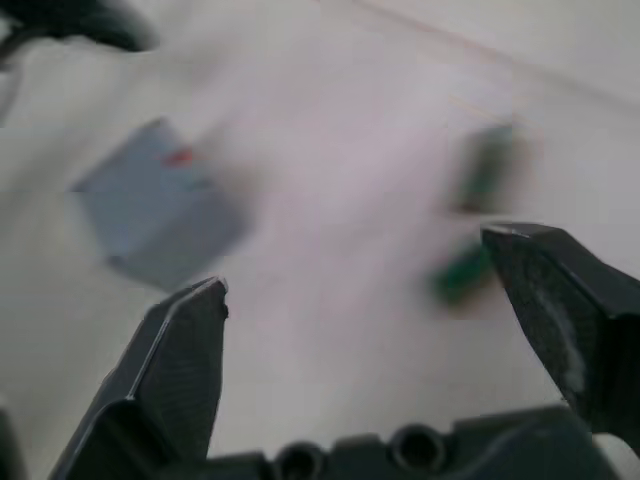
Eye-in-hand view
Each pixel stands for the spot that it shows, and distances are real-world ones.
Prompt: Find the distance between the spot at x=623, y=397 and the spot at x=112, y=421.
Response: The distance is about 0.081 metres.

Prompt: From the camera, how far is the spot at x=623, y=397?
Response: 0.063 metres, roughly.

Prompt: Find the distance between the spot at x=112, y=421 and the camera.
Response: About 0.060 metres.

Prompt: Find the distance between the spot at x=599, y=382 and the camera.
Response: It's 0.065 metres away.

